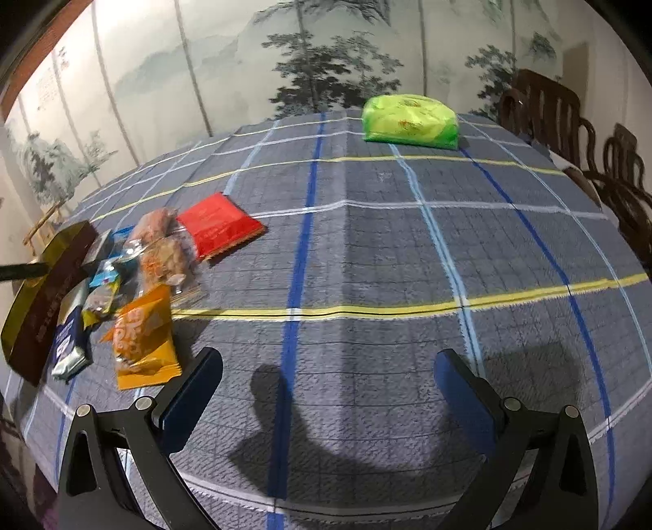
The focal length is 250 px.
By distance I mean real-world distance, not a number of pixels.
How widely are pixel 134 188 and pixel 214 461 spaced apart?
53.0 cm

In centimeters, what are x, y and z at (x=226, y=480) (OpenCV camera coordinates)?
(-5.0, 10.2, 8.6)

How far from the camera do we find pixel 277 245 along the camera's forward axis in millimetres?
192

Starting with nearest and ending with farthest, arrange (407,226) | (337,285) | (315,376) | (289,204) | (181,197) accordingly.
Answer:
(315,376)
(337,285)
(407,226)
(289,204)
(181,197)

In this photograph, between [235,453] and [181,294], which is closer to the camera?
[235,453]

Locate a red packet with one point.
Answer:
(217, 226)

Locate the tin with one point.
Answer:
(44,293)

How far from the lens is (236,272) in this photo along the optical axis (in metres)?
0.18

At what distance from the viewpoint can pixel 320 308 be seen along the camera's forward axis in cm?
15.0

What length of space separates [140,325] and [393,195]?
0.743 ft

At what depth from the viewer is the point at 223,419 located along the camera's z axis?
109mm

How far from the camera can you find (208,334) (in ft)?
0.48

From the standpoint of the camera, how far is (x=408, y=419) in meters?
0.10

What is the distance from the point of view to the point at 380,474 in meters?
0.09

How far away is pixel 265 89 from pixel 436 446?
3.721ft

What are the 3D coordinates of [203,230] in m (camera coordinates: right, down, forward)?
(-0.106, -0.039, 0.195)

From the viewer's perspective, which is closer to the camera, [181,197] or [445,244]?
[445,244]

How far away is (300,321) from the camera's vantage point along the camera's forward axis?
0.476 ft

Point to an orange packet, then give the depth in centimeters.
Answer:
(142, 338), 11.7 centimeters

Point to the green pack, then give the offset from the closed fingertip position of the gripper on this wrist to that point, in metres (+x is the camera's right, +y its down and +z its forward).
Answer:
[409, 121], offset (0.108, -0.242, 0.146)

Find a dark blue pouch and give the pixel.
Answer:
(69, 343)

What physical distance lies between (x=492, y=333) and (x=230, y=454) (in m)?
0.16
